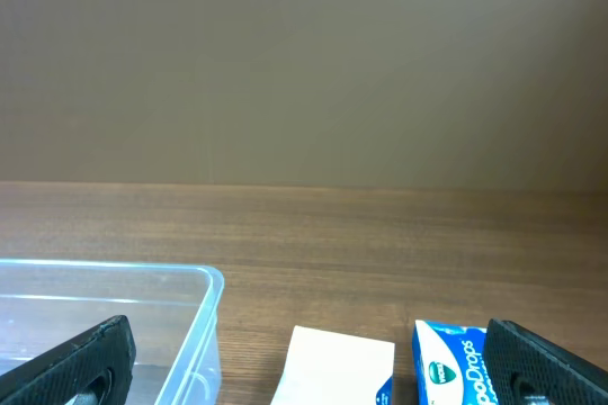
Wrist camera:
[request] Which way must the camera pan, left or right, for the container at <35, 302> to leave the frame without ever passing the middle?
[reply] Right
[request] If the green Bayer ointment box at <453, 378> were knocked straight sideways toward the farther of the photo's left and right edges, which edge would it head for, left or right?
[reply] Left
